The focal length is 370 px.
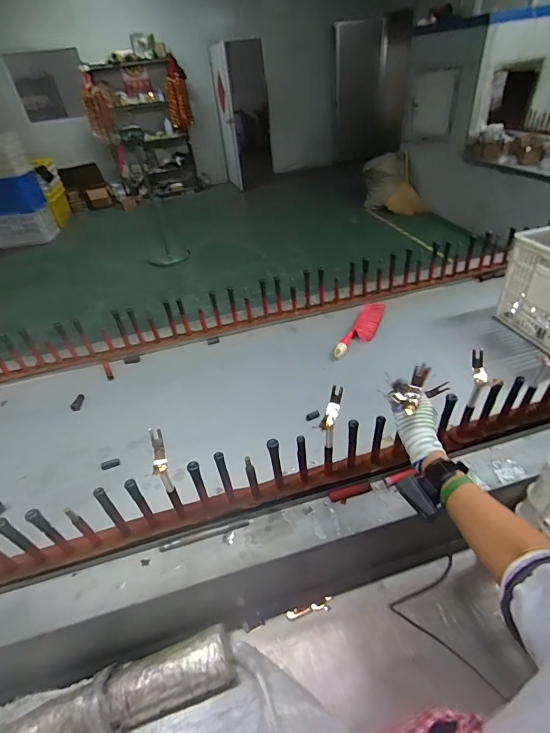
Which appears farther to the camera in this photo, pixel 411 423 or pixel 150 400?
pixel 150 400

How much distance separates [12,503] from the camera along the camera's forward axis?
0.788m

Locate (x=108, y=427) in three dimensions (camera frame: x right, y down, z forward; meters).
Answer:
(-0.485, 0.176, 1.065)

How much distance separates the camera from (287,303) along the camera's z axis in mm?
1252

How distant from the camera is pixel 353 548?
0.793m

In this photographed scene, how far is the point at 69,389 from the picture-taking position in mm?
1080

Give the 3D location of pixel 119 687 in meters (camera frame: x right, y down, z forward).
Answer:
(-0.271, 0.559, 0.636)

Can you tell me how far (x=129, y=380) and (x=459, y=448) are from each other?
0.926 meters

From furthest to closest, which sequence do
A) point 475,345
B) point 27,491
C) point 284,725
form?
point 475,345 > point 27,491 > point 284,725

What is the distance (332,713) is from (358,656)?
3.88 inches

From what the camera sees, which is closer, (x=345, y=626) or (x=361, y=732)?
(x=361, y=732)

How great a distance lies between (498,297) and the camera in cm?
117.9

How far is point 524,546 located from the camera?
443 millimetres

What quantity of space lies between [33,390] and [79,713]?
817 millimetres

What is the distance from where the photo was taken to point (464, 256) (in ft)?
4.462

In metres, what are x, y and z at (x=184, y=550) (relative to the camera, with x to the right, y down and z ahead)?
(-0.170, 0.348, 0.692)

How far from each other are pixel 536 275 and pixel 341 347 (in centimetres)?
55.9

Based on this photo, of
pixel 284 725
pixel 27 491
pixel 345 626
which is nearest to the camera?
pixel 284 725

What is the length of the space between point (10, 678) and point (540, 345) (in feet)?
4.832

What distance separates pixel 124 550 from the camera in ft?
2.296

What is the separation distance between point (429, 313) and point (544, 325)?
30.0cm

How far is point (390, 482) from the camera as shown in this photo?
2.486ft

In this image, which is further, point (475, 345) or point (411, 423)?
point (475, 345)
